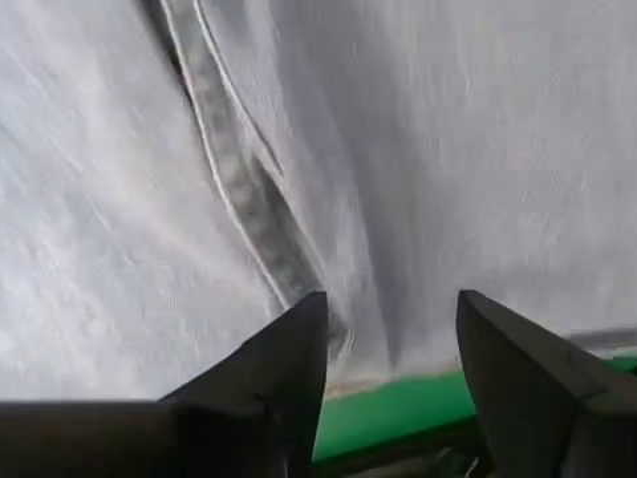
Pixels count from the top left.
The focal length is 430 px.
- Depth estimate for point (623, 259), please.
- Depth: 6.4 inches.
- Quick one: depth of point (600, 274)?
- Around 6.5 inches.
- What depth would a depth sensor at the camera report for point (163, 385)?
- It's roughly 8.3 inches from the lens.
